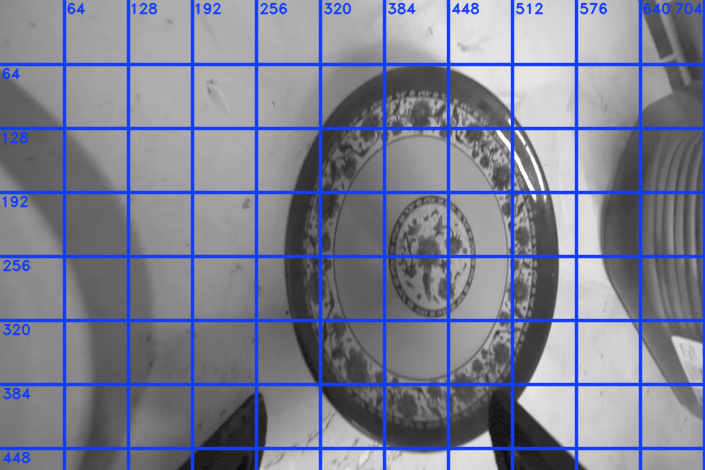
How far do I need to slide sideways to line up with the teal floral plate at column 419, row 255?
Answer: It comes to 1.9 centimetres to the right.
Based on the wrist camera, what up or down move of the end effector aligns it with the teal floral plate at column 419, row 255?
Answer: Shift 2.2 centimetres up to line up.
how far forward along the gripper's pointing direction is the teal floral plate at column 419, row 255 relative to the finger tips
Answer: 5.1 centimetres in the pointing direction.
